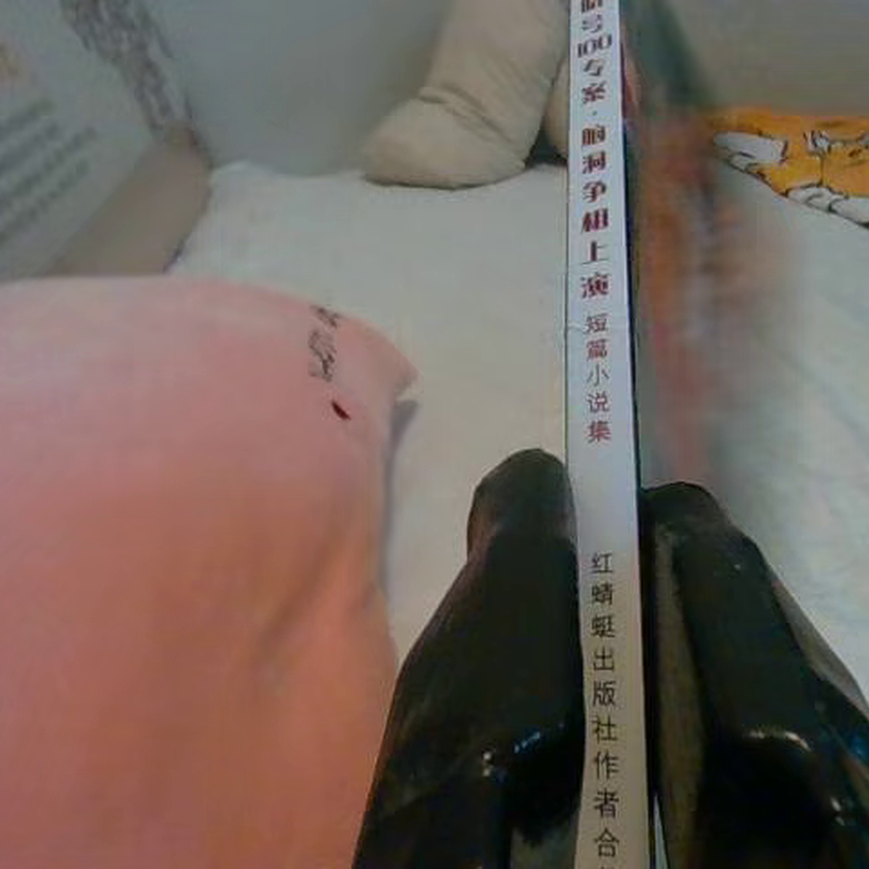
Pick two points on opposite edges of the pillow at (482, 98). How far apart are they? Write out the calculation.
Real size ≈ 16.5 cm
Endpoints: (429, 75), (541, 124)
Size in pixels = sqrt((541 - 429)^2 + (124 - 75)^2) = 122 px
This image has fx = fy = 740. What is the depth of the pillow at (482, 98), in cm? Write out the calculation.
Depth = focal length * real size / size in pixels = 740 * 16.5 / 122 = 100.1 cm
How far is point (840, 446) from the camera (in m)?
0.465
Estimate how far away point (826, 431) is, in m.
0.479
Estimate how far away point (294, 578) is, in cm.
22.7
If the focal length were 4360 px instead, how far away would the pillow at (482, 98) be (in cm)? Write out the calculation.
Depth = focal length * real size / size in pixels = 4360 * 16.5 / 122 = 589.7 cm
